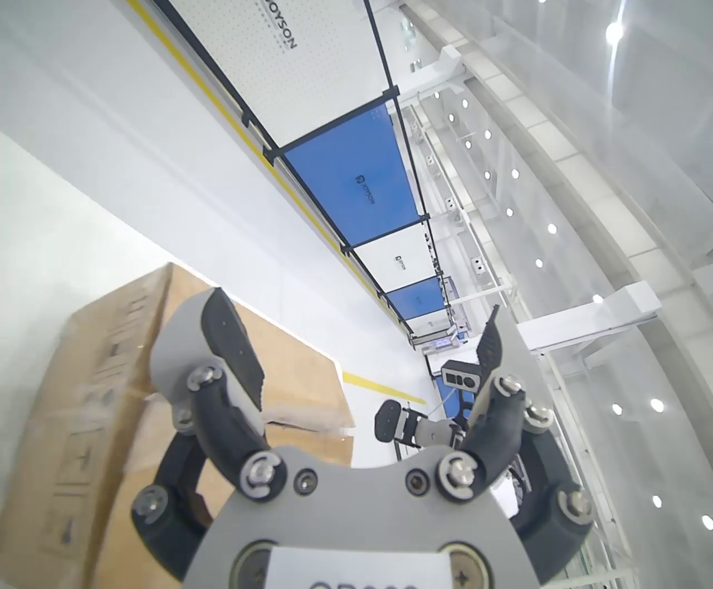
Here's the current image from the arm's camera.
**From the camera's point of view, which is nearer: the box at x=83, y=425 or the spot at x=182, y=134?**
The box at x=83, y=425 is nearer the lens.

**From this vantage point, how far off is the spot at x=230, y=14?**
It's roughly 1.32 m from the lens.

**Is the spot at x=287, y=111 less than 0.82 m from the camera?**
No

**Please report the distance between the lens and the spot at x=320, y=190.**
Close to 2.40 m.

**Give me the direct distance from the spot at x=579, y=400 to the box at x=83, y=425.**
roughly 7.35 m

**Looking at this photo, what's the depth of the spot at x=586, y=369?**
Maybe 5.45 m.

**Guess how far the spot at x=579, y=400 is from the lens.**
That's 5.35 m.

